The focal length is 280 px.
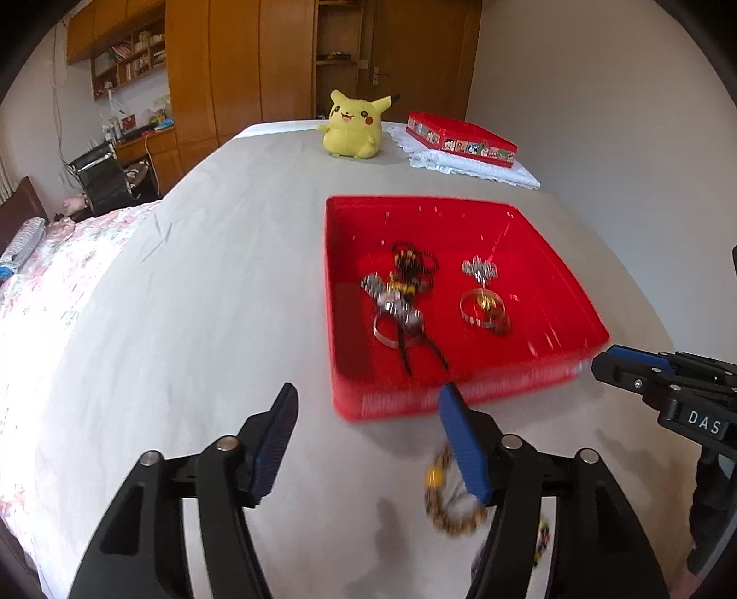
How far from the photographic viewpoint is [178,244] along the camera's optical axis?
336 mm

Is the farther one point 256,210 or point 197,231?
point 256,210

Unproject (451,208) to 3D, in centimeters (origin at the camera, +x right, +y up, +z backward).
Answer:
(10.5, 13.3, -32.8)

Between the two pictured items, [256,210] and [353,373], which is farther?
[256,210]

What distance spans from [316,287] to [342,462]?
0.179 meters

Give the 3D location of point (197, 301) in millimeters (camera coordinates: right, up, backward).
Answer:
(-190, 14, -272)

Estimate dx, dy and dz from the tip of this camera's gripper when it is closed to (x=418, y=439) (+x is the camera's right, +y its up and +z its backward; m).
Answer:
(0.039, -0.063, -0.070)

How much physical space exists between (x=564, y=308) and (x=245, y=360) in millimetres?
329

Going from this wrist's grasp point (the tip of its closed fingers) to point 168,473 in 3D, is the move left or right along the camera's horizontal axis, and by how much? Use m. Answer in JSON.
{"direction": "left", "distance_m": 0.059}

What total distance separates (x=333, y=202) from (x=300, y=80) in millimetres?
1849

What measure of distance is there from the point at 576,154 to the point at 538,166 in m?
0.342

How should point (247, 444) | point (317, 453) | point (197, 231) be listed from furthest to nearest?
point (197, 231)
point (317, 453)
point (247, 444)

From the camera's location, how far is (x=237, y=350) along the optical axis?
0.239 m

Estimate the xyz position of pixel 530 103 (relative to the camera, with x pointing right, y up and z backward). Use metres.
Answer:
(1.002, 1.302, -1.166)

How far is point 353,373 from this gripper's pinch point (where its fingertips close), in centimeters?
10.6

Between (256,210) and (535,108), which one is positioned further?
(535,108)

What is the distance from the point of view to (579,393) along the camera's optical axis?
0.227 m

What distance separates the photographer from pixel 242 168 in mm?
516

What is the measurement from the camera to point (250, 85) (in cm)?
133.5

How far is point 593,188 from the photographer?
2.960 ft

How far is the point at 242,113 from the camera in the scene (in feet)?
4.885

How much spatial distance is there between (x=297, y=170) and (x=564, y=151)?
4.571 ft

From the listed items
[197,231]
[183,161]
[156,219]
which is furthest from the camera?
[183,161]

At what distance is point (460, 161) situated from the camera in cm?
54.5

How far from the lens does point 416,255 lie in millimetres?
332

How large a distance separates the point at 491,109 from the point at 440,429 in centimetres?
238.4

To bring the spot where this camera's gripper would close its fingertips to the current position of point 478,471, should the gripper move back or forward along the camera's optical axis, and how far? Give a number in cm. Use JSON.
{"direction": "back", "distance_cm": 6.2}
